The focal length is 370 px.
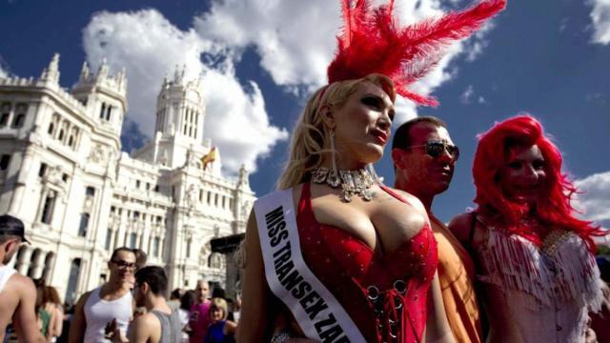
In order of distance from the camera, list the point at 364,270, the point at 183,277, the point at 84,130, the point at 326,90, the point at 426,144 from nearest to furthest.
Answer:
the point at 364,270 < the point at 326,90 < the point at 426,144 < the point at 84,130 < the point at 183,277

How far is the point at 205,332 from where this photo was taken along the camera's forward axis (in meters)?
6.46

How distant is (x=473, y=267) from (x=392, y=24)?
1.52 m

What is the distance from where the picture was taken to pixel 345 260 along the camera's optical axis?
1478 mm

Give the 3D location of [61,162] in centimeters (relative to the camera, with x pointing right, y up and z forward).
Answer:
(-2121, 79, 3266)

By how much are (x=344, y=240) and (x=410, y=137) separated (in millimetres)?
1455

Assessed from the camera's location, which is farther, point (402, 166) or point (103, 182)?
point (103, 182)

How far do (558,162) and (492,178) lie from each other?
19.1 inches

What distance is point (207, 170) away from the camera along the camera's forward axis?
5825cm

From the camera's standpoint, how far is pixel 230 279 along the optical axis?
1606cm

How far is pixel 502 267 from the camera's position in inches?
85.5

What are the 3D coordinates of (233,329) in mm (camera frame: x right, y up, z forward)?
(-1097, -2404, 5715)

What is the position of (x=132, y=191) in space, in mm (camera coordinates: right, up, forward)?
(-20202, -2393, 43781)

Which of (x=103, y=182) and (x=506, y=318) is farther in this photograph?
(x=103, y=182)

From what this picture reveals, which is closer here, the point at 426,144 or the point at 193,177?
the point at 426,144

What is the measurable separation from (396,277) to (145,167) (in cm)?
5188

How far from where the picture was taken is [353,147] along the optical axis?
1.83 metres

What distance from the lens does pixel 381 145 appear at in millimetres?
1851

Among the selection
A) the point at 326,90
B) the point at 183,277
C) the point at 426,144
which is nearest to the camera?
the point at 326,90

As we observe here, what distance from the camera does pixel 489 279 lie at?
2244 millimetres

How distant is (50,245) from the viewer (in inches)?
1207

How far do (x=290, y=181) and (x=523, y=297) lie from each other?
1.50 metres

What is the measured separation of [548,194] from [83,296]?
5292 millimetres
